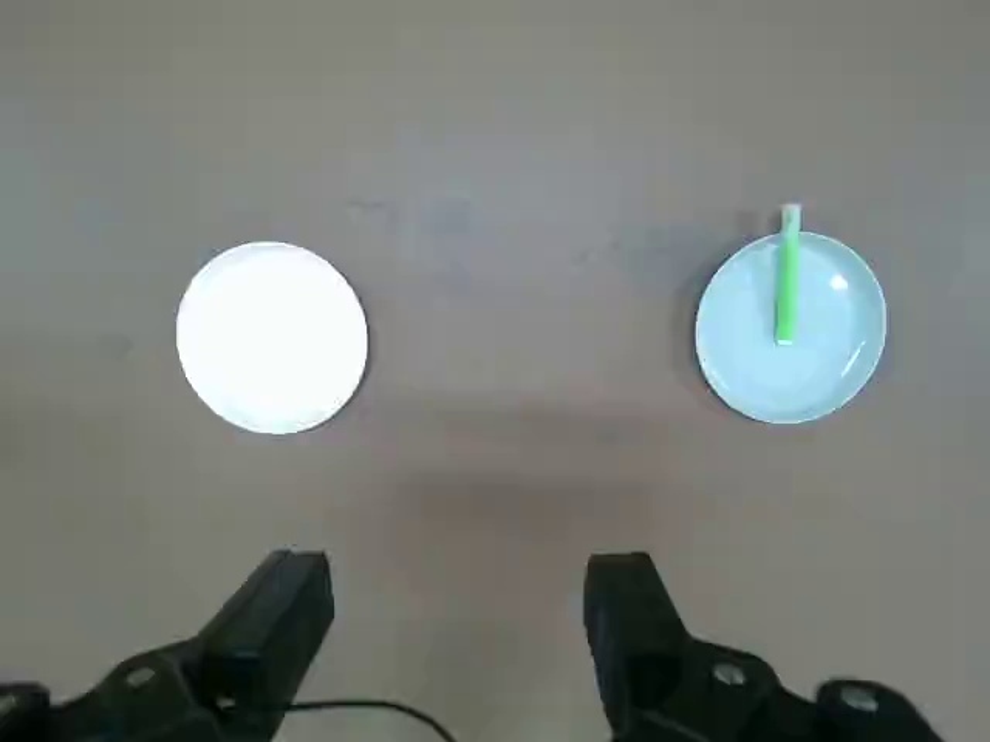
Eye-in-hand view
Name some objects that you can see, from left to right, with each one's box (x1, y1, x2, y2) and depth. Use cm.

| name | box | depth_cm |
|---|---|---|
| white round plate | [176, 243, 368, 434] | 58.3 |
| light blue plate | [696, 232, 886, 424] | 58.6 |
| green marker | [775, 204, 801, 345] | 56.1 |

